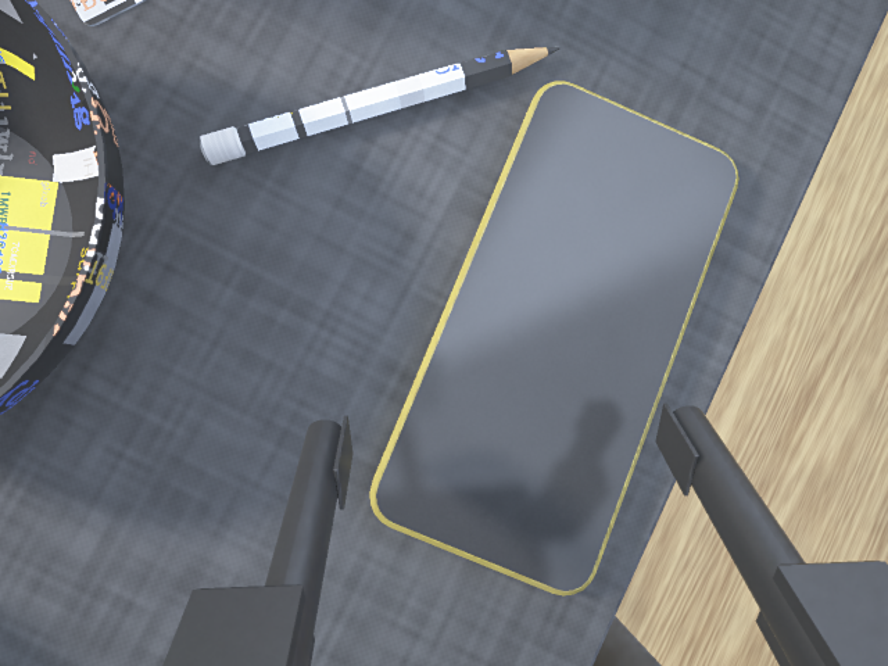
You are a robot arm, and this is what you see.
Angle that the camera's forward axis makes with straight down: 7°
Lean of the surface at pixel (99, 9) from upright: 90°
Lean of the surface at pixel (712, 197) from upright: 90°
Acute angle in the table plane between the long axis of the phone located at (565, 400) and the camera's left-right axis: 67°
